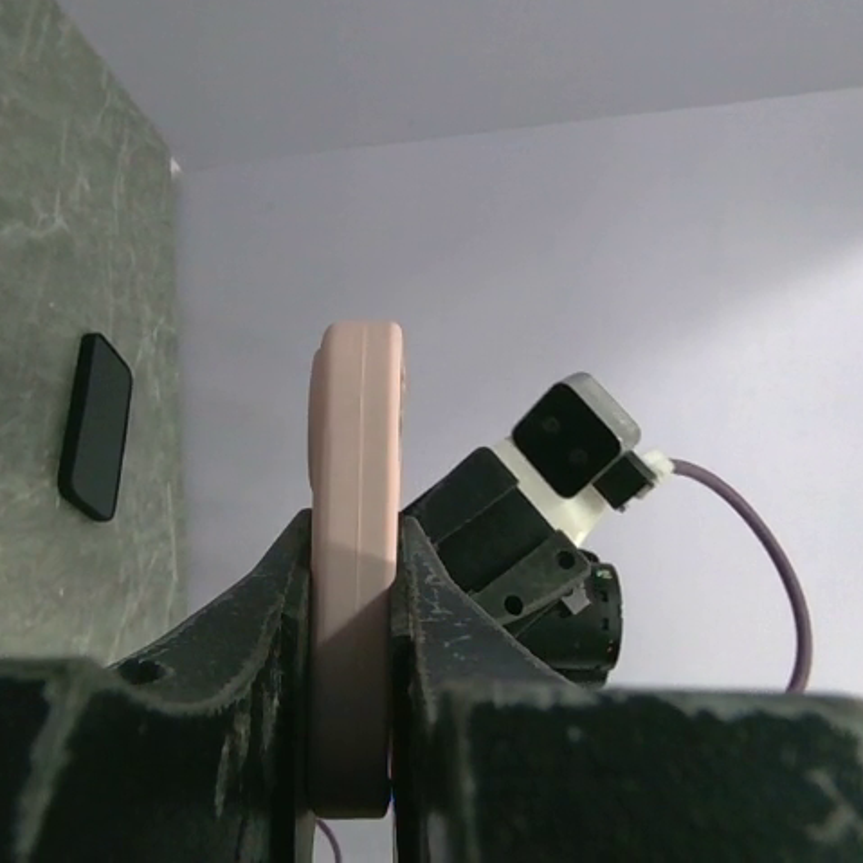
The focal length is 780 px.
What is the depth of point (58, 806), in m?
0.04
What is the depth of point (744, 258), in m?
0.89
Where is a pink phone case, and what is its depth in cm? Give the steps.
Position in the image: (355, 366)
Endpoints: (313, 568), (394, 571)
Size in pixels = √((394 − 313)² + (571 − 568)²) = 81 px
Actual size ≈ 1.1 cm
Depth = focal length × actual size ÷ size in pixels = 780 × 1.1 ÷ 81 = 10.6 cm
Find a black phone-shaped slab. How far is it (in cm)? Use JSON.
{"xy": [101, 377], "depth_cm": 65.4}
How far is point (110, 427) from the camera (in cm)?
66.5
